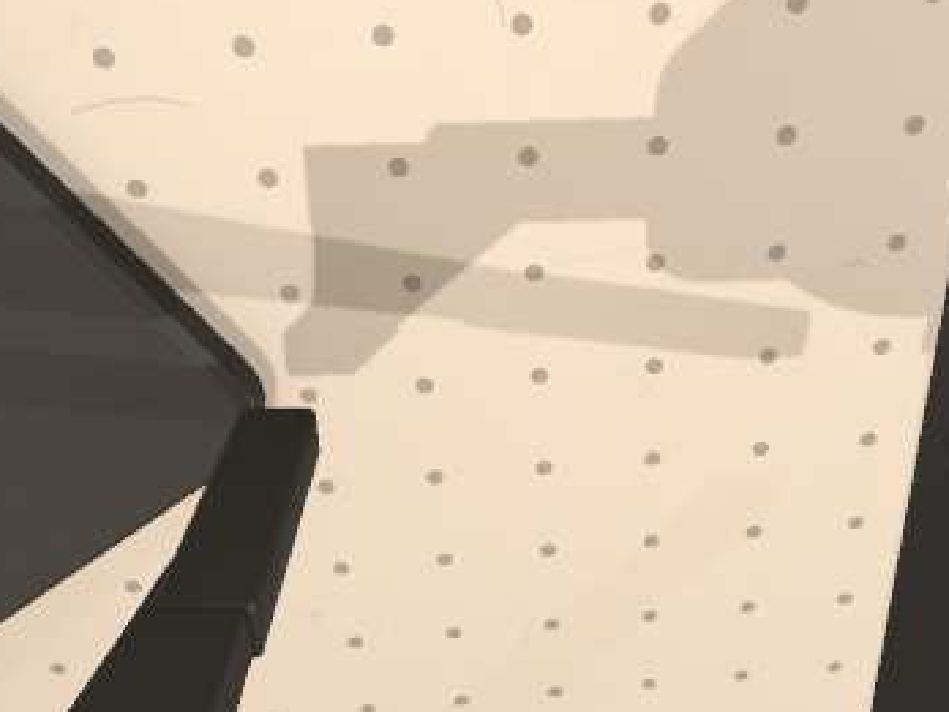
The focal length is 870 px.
finger-to-spot at pixel (377, 34) gap - 5.8 cm.
finger-to-spot at pixel (184, 12) gap - 7.4 cm.
